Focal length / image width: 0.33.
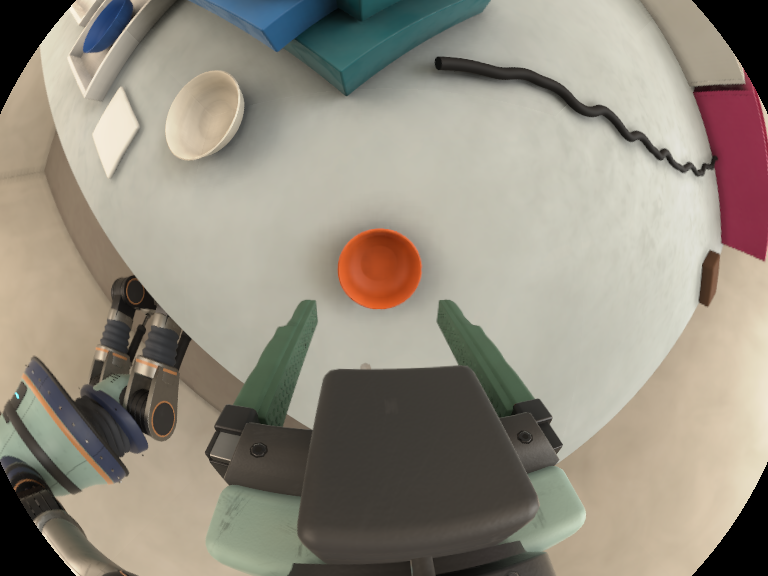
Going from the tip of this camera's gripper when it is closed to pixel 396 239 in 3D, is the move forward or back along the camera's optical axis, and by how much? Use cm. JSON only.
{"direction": "forward", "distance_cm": 7.8}

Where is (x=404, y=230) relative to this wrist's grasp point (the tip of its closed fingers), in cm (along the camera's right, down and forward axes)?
(2.5, -7.5, 9.1)

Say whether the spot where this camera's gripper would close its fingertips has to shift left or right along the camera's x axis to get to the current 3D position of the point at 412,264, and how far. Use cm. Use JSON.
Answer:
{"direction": "right", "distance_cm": 3.3}

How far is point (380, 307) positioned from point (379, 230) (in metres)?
0.076

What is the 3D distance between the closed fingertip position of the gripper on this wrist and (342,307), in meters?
0.125

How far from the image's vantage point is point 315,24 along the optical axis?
12.8cm

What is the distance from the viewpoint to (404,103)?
0.211 m

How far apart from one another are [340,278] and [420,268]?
0.251 feet

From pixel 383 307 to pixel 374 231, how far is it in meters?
0.075

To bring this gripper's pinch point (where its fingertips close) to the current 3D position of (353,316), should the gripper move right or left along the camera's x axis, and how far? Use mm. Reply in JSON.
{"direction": "left", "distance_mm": 31}

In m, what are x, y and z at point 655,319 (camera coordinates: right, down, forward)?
(0.631, 0.073, 0.343)

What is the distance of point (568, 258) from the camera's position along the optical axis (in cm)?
27.9

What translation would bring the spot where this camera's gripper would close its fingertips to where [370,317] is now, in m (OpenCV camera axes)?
(-0.012, 0.018, 0.124)

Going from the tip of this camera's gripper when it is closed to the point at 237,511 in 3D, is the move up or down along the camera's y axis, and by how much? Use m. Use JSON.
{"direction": "down", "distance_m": 0.029}

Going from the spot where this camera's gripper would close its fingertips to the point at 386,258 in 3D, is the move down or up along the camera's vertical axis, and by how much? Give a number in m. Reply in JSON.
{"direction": "up", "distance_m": 0.046}

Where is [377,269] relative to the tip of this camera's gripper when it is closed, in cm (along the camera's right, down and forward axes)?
(-0.3, -3.5, 9.7)

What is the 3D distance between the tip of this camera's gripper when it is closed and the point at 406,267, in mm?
104

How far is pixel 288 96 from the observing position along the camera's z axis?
20.0cm

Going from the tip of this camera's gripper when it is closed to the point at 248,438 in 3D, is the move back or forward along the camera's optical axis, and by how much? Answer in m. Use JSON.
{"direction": "back", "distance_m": 0.118}

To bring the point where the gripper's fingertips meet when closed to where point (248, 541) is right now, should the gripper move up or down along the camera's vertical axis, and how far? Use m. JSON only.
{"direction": "down", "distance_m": 0.031}
